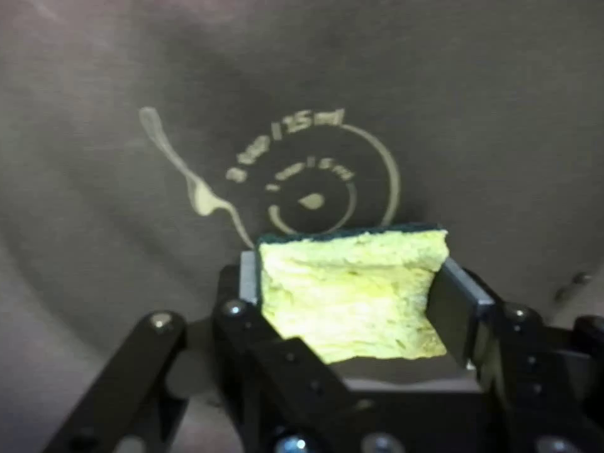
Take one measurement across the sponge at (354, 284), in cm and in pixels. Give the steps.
Real span ≈ 4.3 cm
Edge pixels: (352, 234), (358, 357)
Span in pixels = sqrt((358 - 352)^2 + (357 - 234)^2) = 123 px
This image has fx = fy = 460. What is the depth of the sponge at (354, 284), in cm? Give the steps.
Depth = focal length * real span / span in pixels = 460 * 4.3 / 123 = 16.1 cm
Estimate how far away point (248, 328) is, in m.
0.12
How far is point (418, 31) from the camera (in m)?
0.13
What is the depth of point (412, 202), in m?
0.16
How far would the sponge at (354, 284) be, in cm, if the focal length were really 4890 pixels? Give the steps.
Depth = focal length * real span / span in pixels = 4890 * 4.3 / 123 = 171.0 cm
